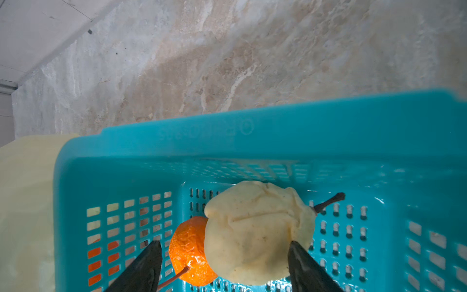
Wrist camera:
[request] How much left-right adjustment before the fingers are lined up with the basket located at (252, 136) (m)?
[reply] right by 0.010
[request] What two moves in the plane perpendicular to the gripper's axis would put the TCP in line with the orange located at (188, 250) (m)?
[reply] left by 0.031; down by 0.047
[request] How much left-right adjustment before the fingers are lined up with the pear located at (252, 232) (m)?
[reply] right by 0.017
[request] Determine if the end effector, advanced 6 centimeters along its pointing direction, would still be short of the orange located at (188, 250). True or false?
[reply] False
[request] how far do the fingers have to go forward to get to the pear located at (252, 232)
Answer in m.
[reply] 0.008
